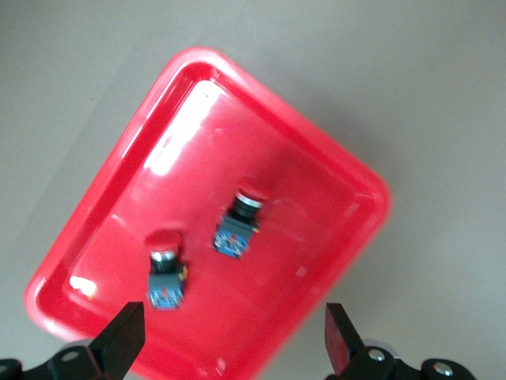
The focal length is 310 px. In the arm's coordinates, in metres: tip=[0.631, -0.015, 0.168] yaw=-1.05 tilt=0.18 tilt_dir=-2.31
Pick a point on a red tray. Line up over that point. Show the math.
Red tray: pixel (316, 229)
Spot straight below the gripper: (236, 219)
Gap right in the picture ~ 0.088 m
Gap up in the picture ~ -0.025 m
Picture right, in the arm's axes = (cos(yaw), sin(yaw)) = (cos(-1.05), sin(-1.05)) = (0.498, -0.867)
Picture up, in the arm's axes = (-sin(yaw), cos(yaw)) = (0.867, 0.498)
Move = gap right * picture right + gap up * picture up = 0.088 * (0.498, -0.867) + (-0.025) * (0.867, 0.498) = (0.022, -0.089) m
Goal = tip + move = (0.631, -0.015) + (0.022, -0.089) = (0.653, -0.104) m
Distance to move = sqrt(0.022**2 + (-0.089)**2) = 0.092 m
Lined up to begin with (within 0.02 m)? 0.092 >= 0.02, so no
